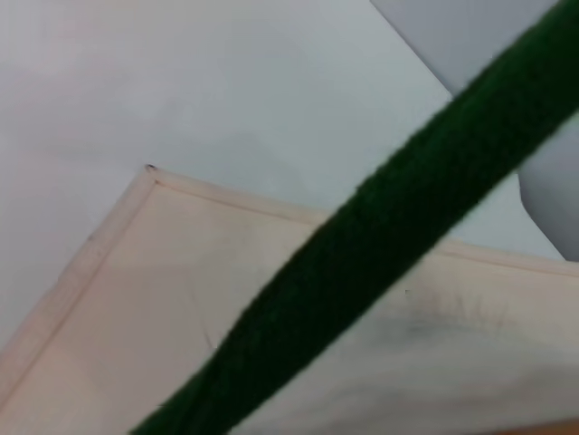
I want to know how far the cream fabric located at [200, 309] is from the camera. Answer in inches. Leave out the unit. 12.3
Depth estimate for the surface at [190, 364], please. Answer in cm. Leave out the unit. 28.8
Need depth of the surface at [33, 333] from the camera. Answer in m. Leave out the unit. 0.286
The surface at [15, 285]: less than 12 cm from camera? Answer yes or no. no
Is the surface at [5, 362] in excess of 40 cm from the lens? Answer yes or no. no
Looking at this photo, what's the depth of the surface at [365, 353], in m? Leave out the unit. 0.313
